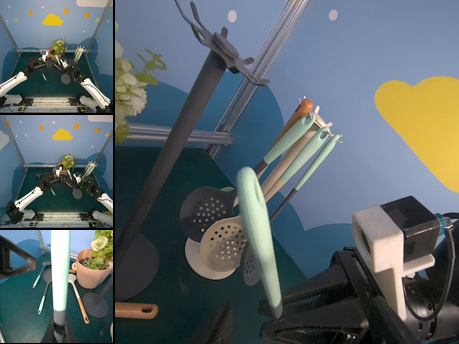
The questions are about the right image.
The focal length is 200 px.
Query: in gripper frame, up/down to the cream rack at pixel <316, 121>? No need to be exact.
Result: up: 3 cm
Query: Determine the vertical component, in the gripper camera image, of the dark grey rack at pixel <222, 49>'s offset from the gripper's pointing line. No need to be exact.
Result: up: 11 cm
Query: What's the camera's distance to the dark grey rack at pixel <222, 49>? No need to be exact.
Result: 18 cm
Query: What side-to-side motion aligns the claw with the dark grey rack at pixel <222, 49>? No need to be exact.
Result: left: 7 cm
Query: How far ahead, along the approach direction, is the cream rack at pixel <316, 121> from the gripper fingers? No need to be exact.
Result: 26 cm
